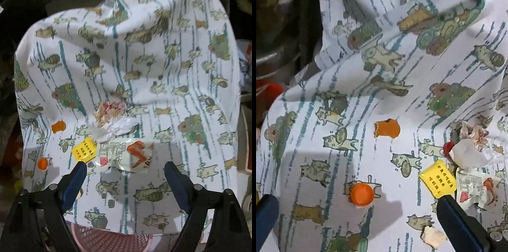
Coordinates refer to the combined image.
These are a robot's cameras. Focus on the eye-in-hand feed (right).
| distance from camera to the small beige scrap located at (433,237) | 23.2 cm |
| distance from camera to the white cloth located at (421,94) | 24.8 cm |
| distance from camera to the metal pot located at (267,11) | 25.1 cm |
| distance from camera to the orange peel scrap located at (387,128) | 29.2 cm |
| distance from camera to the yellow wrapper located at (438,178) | 27.3 cm |
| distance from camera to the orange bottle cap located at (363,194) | 23.6 cm |
